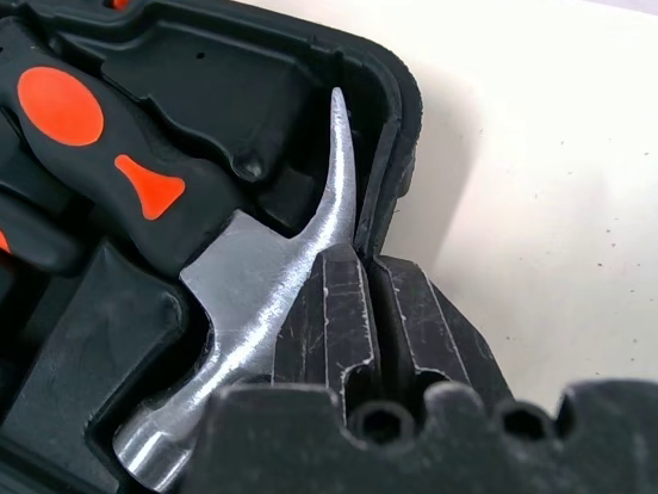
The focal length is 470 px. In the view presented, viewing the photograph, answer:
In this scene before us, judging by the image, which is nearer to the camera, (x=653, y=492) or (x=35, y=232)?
(x=653, y=492)

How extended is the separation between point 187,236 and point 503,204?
0.283ft

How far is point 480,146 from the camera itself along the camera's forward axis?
0.142 meters

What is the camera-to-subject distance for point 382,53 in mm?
122

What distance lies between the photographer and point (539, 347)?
0.118 meters

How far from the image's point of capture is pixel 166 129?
0.129 m

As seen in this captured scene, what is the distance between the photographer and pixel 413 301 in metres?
0.076

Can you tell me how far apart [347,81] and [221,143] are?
38 millimetres

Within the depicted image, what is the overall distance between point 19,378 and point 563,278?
145 millimetres

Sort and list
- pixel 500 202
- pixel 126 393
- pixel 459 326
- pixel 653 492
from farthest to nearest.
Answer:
pixel 500 202 > pixel 126 393 > pixel 459 326 > pixel 653 492

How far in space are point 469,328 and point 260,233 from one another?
0.185 ft

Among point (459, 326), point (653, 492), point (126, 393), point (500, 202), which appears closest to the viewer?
point (653, 492)

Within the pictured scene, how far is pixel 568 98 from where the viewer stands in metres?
0.142

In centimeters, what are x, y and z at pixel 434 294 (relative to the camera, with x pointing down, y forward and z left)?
(0.8, 8.1, -1.8)

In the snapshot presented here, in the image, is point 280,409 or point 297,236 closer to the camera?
point 280,409

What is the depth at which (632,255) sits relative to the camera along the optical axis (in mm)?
122

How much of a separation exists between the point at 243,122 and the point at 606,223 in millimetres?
101

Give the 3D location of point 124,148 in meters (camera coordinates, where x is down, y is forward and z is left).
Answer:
(-0.025, 0.121, 0.053)

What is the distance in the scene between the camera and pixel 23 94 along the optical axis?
13.0 centimetres

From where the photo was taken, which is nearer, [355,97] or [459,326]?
[459,326]

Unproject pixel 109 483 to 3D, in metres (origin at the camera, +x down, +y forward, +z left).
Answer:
(0.056, 0.110, 0.052)

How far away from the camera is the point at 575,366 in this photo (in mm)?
115

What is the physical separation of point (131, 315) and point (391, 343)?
72mm
